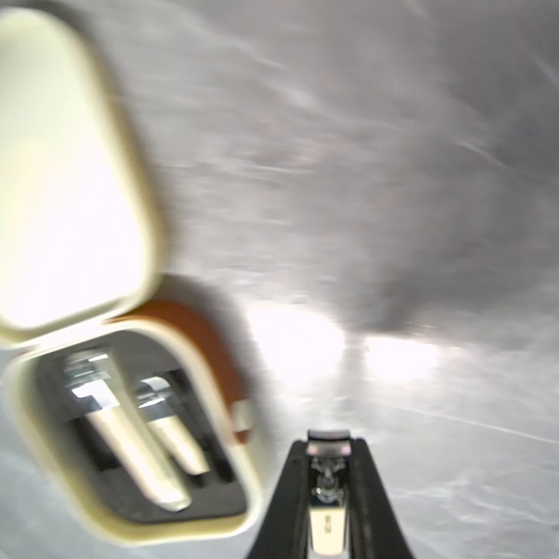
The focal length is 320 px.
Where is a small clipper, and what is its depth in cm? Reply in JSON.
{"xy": [92, 371], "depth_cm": 13.7}
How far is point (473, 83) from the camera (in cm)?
10.0
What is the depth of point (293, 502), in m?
0.074
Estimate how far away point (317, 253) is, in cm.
12.3
